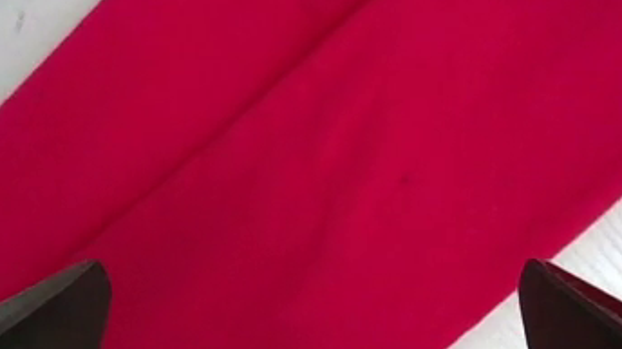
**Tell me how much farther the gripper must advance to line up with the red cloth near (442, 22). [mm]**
153 mm

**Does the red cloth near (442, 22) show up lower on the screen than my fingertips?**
no

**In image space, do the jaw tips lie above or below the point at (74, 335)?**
above

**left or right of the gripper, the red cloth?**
right

